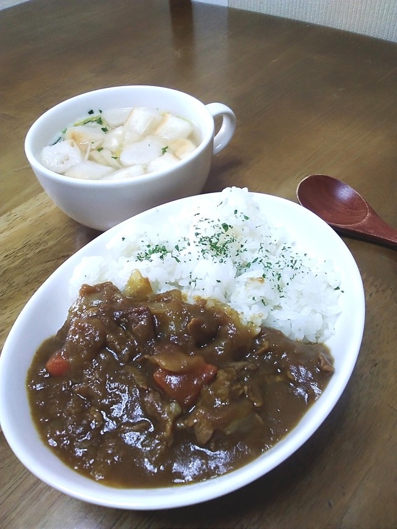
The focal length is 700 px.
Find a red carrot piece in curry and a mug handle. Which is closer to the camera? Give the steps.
Red carrot piece in curry: pixel (184, 382), depth: about 34.0 cm
Mug handle: pixel (225, 125), depth: about 48.9 cm
Compare the depths: 34.0 < 48.9
Answer: red carrot piece in curry
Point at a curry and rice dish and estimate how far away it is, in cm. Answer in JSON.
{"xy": [185, 347], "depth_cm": 35.4}
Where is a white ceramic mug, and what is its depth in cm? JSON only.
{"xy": [129, 190], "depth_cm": 42.0}
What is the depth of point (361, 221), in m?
0.445
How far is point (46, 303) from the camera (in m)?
0.383
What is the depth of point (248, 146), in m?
0.535
